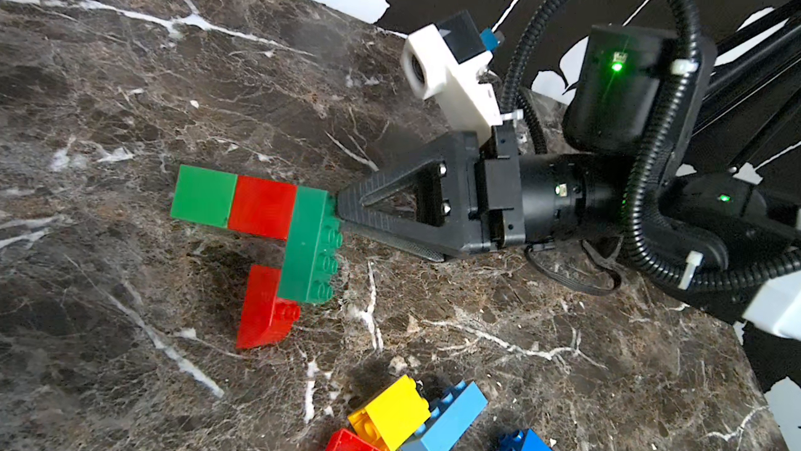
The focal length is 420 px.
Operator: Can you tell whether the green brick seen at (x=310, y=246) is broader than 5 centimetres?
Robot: No
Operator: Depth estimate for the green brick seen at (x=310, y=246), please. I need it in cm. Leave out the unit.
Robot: 23.4
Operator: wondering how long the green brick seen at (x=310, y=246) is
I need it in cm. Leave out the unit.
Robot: 6.1
